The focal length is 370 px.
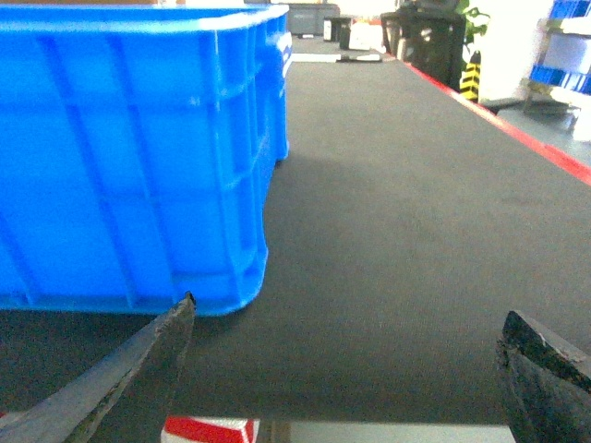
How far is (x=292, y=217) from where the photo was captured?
0.35 metres

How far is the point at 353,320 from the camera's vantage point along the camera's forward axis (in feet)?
0.79

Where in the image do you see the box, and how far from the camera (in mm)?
(129, 156), 180 mm

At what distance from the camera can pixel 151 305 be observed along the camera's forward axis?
0.763ft

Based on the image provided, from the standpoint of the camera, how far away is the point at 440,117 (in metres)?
0.70

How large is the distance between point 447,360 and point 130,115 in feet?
0.71

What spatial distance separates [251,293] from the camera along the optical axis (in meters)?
0.25

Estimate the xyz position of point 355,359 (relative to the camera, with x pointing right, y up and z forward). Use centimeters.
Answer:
(3.2, -7.8, 22.0)

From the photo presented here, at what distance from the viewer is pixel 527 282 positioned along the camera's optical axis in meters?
0.27

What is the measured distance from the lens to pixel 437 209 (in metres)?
0.37

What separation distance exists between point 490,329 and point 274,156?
305 millimetres

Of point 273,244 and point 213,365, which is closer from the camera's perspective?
point 213,365

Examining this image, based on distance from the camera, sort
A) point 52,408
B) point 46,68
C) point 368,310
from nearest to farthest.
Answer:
point 52,408 < point 46,68 < point 368,310

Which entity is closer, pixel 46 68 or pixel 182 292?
pixel 46 68

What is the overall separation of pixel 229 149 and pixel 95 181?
0.07 meters

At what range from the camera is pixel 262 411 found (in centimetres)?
20.4

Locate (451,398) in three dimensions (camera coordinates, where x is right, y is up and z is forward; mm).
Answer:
(84, -95, 206)

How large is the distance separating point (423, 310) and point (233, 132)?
168 millimetres
